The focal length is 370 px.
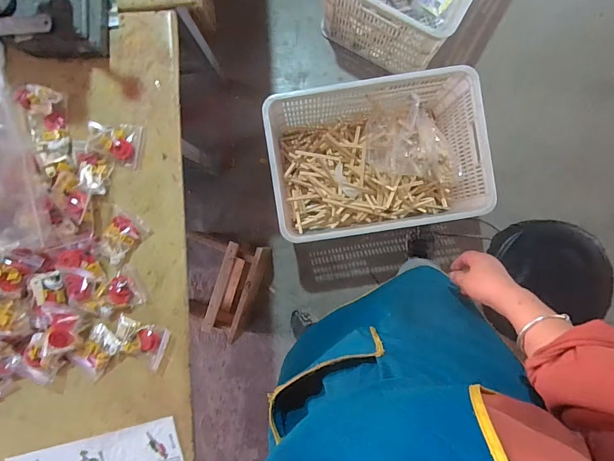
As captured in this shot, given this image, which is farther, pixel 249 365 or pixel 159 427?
pixel 249 365

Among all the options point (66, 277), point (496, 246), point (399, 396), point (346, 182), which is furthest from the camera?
point (346, 182)

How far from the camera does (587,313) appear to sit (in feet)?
2.89

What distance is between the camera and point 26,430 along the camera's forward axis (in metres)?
0.66

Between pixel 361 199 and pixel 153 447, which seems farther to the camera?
pixel 361 199

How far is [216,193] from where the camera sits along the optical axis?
142.9 cm

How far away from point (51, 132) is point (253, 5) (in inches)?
49.58

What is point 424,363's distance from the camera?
1.393ft

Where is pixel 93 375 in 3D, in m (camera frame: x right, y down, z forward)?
(-0.361, 0.244, 0.627)

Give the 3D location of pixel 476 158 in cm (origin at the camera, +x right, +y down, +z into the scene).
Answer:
(51.3, -21.6, 112.0)

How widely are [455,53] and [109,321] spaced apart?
1420 millimetres

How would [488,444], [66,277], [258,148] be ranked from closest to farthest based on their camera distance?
[488,444]
[66,277]
[258,148]

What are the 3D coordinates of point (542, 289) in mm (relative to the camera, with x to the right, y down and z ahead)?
(569, 142, 895)

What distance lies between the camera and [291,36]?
4.595 feet

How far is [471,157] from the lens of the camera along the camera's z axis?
1.16 m

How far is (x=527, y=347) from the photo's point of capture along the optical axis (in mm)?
443

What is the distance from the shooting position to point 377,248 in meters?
1.39

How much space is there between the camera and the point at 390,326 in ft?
1.80

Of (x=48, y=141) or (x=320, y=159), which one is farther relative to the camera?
(x=320, y=159)

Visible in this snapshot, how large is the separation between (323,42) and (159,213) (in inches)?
41.64

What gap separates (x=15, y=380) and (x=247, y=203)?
0.93 m

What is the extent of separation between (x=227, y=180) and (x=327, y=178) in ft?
1.34

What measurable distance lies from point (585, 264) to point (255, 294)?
1.02 m
